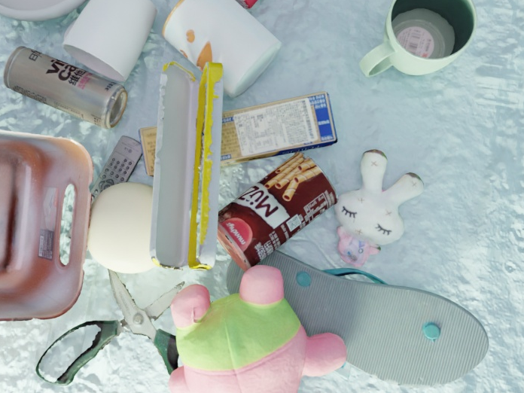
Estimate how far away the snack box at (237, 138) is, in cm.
75.2
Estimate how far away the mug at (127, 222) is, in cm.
72.9
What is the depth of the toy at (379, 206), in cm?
73.0
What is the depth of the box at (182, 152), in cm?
68.7
